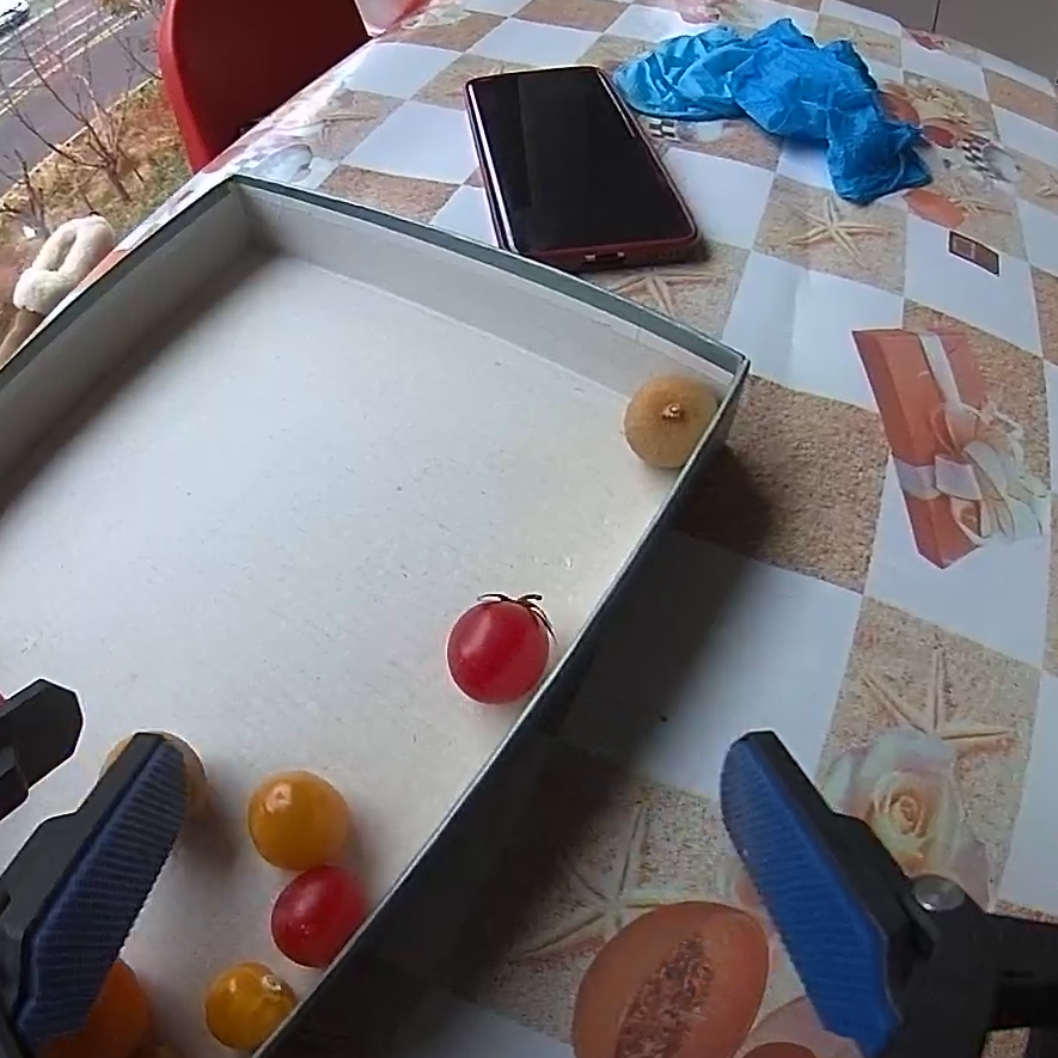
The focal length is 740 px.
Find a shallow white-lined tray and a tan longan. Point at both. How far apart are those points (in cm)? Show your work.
Shallow white-lined tray: at (256, 470), depth ≈ 22.0 cm
Tan longan: at (668, 422), depth ≈ 18.5 cm
Offset across the image ≈ 11.7 cm
Depth offset = 22.0 - 18.5 = 3.5 cm
Total distance = sqrt(offset across the image^2 + depth offset^2) = sqrt(11.7^2 + 3.5^2) = 12.2 cm
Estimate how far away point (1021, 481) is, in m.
0.19
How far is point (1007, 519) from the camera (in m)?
0.18
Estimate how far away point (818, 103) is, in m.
0.25
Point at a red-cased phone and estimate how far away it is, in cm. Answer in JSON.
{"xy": [585, 165], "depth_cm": 27.4}
